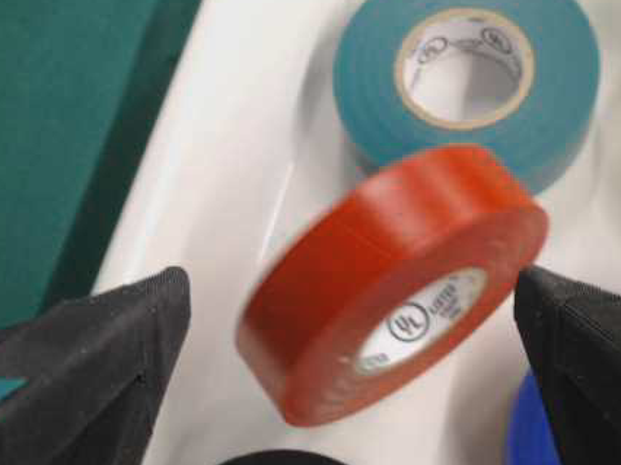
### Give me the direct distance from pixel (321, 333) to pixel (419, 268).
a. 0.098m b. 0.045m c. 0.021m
c

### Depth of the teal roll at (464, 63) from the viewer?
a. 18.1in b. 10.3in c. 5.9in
b

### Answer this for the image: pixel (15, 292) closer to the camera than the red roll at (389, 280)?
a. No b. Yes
a

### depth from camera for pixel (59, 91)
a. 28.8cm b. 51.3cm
a

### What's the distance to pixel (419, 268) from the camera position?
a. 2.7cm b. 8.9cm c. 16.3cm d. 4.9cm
c

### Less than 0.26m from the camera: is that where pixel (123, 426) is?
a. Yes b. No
a

